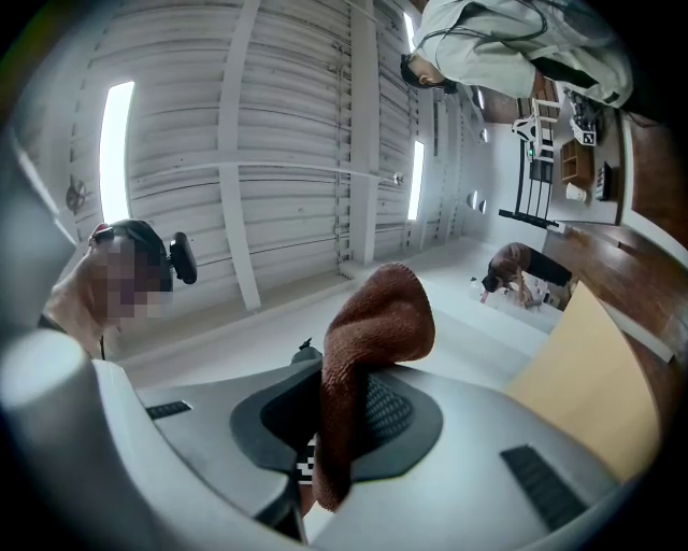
Please report the distance between the lens and the spot at (392, 155).
a: 239 cm b: 119 cm
a

Quick one: the spot at (294, 164) nearer the lens than the spot at (468, 219)?
a: Yes b: No
a

Compute the depth of the spot at (445, 160) in camera coordinates.
a: 297 cm b: 483 cm
a

